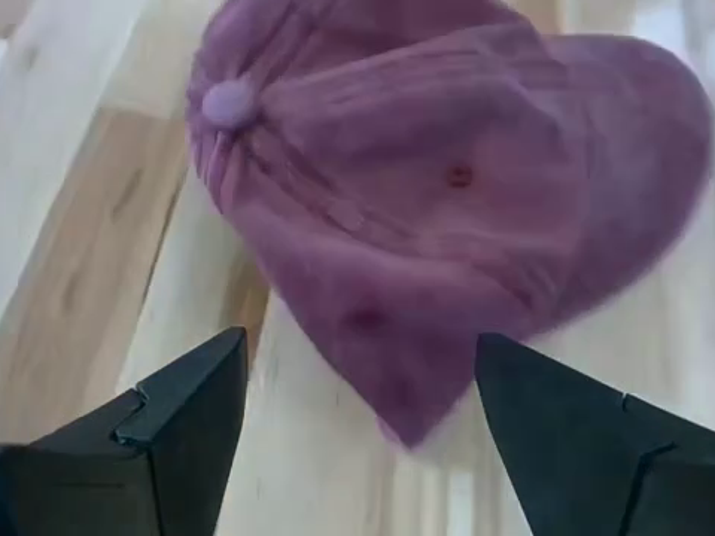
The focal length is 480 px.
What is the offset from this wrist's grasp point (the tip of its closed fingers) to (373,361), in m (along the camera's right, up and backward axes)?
(0.000, -0.007, -0.028)

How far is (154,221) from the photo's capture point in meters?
0.192

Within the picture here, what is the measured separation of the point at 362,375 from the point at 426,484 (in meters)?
0.071

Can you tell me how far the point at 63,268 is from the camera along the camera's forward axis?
175mm

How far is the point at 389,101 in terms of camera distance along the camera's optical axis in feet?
0.464

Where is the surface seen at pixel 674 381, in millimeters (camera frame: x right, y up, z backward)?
(147, -53, -230)

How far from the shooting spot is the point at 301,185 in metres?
0.138

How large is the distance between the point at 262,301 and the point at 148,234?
53 mm

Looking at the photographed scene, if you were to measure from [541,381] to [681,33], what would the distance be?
37.3cm

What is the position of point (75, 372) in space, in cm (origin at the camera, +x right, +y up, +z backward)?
(-9.9, -3.7, -16.3)

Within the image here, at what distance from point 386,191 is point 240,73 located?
0.056m

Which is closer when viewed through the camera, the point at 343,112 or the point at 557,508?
the point at 557,508

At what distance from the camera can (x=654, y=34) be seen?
33.6 centimetres

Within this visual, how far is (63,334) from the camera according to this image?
167 millimetres

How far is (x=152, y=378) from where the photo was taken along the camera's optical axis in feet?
0.251

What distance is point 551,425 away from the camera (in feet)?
0.261

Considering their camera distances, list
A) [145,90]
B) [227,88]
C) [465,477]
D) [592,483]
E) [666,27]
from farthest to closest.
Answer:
[666,27] > [145,90] > [465,477] > [227,88] > [592,483]

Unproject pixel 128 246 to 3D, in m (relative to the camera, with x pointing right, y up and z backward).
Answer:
(-0.090, 0.009, -0.185)

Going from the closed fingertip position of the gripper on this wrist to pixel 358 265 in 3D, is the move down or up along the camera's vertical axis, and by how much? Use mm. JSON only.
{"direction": "up", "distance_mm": 21}

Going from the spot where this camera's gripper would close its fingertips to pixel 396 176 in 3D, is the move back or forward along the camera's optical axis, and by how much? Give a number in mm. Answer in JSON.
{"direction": "forward", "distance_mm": 35}

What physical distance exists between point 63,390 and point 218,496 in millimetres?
107

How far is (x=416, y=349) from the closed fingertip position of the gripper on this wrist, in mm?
32

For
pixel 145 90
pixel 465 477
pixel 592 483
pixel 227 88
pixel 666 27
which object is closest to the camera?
pixel 592 483

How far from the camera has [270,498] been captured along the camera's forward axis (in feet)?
0.542

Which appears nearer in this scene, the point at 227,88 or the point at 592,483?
the point at 592,483

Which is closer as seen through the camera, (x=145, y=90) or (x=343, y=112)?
(x=343, y=112)

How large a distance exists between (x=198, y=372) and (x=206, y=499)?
2.1cm
